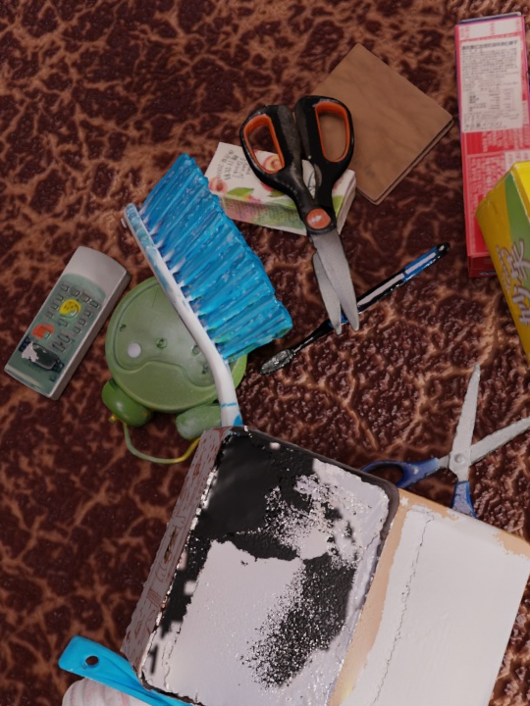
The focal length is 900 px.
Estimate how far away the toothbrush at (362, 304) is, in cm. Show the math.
Opposite edges: (260, 374), (449, 245)
Physical size across the line of sight ≈ 18.8 cm
Size in the image = √((449 − 260)² + (374 − 245)²) = 229 px
Distance = focal length × physical size / size in the image = 900 × 18.8 / 229 = 73.9 cm
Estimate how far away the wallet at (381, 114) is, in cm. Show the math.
Opposite edges: (323, 79), (416, 165)
Physical size across the line of sight ≈ 10.9 cm
Size in the image = √((416 − 323)² + (165 − 79)²) = 127 px
Distance = focal length × physical size / size in the image = 900 × 10.9 / 127 = 77.2 cm
